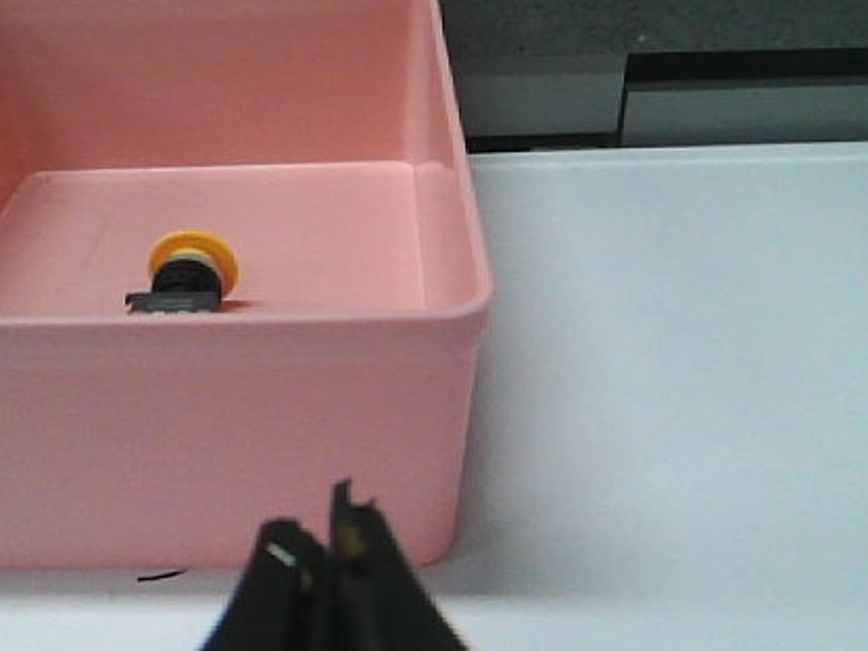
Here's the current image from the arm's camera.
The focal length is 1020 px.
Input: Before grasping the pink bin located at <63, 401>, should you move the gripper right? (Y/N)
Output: N
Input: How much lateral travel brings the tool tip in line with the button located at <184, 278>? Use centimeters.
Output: left by 5.5 cm
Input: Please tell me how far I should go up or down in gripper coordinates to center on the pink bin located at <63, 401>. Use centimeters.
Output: down by 5.3 cm
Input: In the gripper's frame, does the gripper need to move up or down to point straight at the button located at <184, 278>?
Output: down
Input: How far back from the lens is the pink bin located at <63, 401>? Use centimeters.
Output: 28.7 cm
